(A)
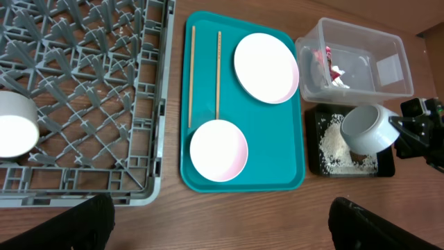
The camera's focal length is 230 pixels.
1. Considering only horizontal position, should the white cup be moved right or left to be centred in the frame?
Left.
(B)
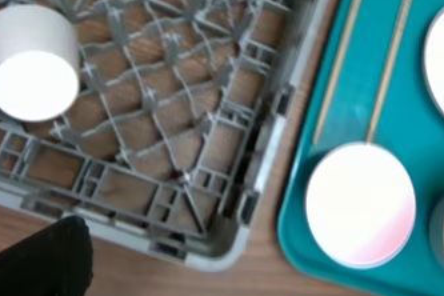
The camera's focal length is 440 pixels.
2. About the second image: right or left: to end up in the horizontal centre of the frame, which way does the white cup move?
Right.
